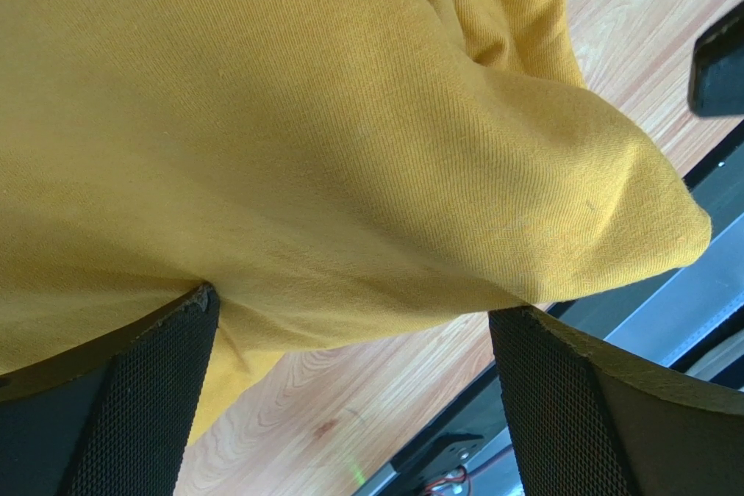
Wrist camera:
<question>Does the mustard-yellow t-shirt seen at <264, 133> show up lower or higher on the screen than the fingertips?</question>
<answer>Higher.</answer>
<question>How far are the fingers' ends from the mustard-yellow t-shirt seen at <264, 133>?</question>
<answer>Around 7.1 cm.</answer>
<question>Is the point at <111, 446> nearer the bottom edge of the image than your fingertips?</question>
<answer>Yes.</answer>
